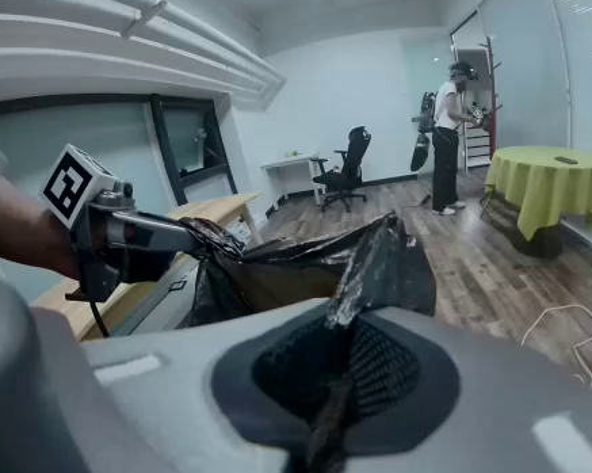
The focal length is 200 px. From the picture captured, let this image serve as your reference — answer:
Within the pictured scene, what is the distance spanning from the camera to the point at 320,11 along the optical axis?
2104mm

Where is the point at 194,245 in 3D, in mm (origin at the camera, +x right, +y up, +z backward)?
(-119, -13, -238)

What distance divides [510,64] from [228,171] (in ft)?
12.287

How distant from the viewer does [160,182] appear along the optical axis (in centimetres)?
188.2

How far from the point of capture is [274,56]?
2693mm

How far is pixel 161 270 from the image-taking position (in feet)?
0.825

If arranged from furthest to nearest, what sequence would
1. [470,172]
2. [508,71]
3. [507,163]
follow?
[470,172] > [508,71] > [507,163]

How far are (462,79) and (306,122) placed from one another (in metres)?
2.419

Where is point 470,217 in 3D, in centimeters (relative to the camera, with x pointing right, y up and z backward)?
(175.3, 12.7, -159.2)

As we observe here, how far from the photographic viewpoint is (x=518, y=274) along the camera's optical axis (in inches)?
34.27

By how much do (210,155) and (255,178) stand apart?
700mm

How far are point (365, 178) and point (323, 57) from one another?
219.2 cm

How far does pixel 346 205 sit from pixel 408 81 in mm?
2273

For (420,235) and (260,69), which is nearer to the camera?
(420,235)

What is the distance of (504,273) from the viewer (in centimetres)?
94.0

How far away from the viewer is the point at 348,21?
2.071 m

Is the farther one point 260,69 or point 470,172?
point 470,172

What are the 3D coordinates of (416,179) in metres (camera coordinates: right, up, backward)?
(2.050, 0.938, -2.984)

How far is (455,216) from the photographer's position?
5.659ft

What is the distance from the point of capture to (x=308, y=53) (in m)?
2.526

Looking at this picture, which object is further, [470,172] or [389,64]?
[470,172]

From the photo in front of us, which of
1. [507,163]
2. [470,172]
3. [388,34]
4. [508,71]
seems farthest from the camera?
[470,172]

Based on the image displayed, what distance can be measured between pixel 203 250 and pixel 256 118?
11.007 feet
